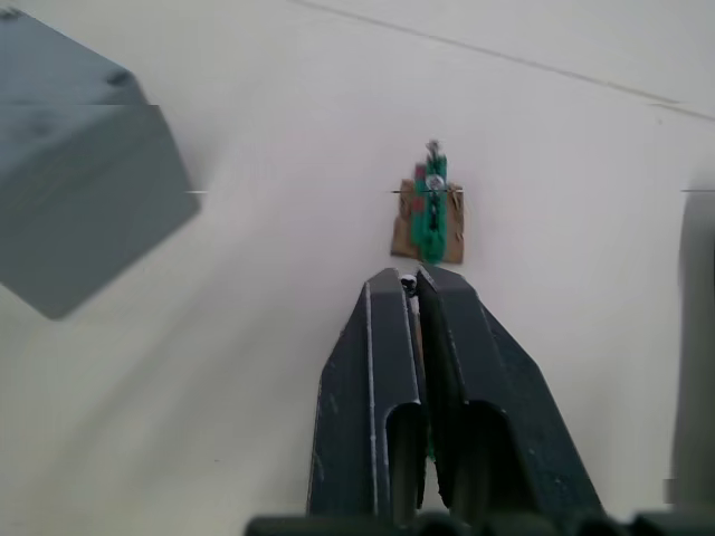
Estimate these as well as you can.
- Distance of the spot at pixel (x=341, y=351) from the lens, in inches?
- 2.8 inches.
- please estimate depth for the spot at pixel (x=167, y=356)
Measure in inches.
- 5.2 inches.
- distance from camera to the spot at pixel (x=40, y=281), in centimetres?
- 13.3 centimetres.
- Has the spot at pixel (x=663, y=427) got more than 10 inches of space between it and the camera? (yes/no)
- No.
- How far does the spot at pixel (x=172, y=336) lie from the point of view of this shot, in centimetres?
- 13.7 centimetres.
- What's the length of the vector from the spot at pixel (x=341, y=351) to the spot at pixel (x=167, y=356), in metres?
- 0.084 metres.
